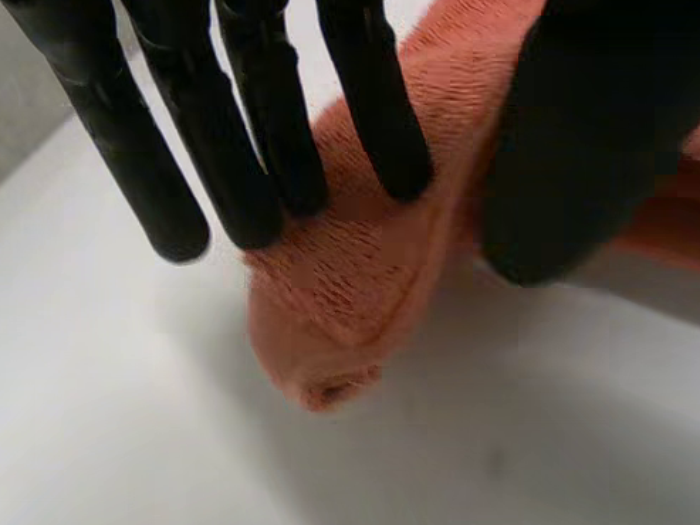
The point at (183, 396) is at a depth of 28 centimeters.
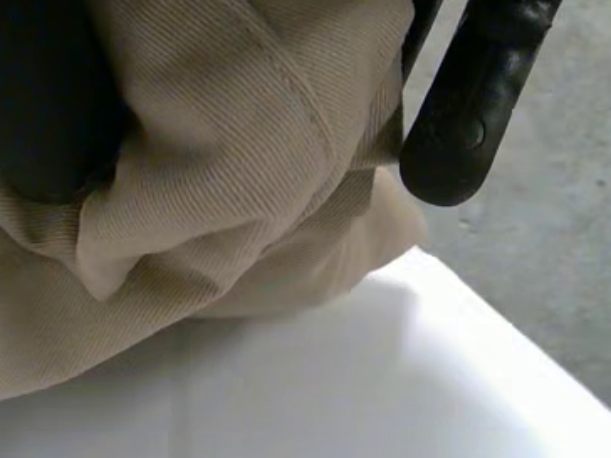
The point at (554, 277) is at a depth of 56 centimeters.
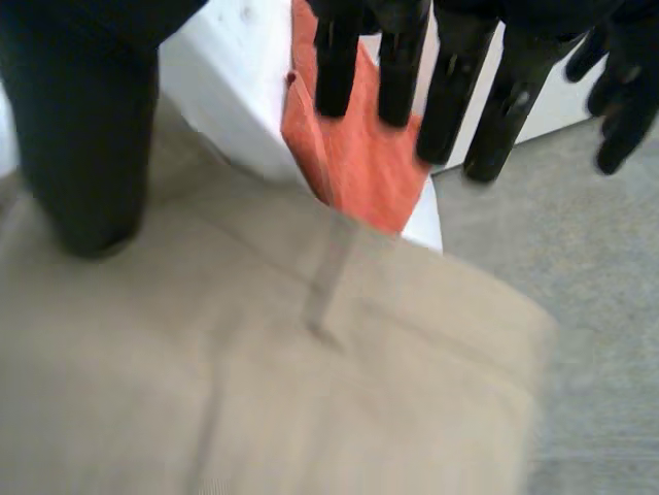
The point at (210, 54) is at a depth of 32 centimeters.
